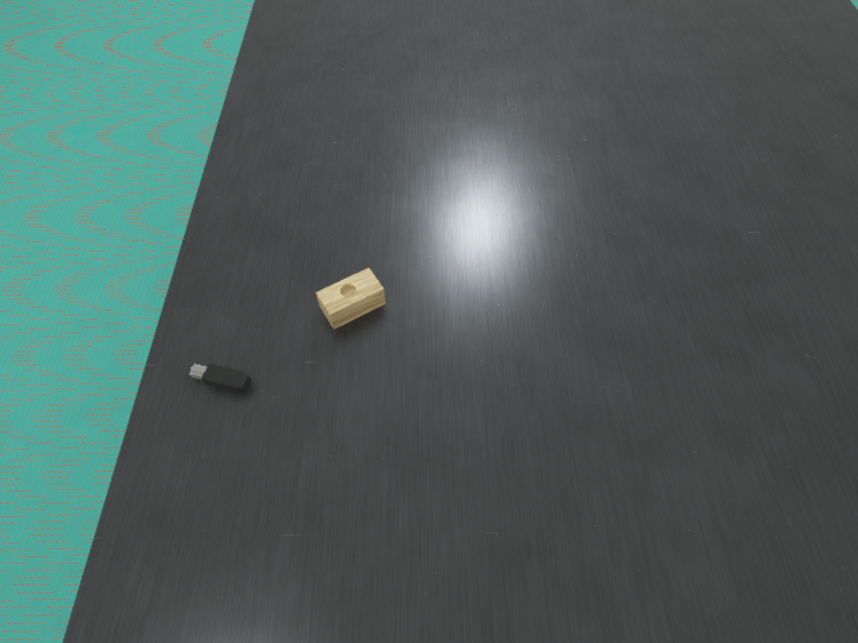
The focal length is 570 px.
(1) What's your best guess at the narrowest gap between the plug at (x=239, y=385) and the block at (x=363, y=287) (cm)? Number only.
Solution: 9
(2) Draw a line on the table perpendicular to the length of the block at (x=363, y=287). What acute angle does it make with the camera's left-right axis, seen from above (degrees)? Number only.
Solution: 59
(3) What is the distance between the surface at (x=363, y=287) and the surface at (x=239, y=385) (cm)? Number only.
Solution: 15
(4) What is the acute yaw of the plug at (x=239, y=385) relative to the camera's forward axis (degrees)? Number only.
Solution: 75
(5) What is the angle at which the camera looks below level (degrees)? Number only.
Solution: 57
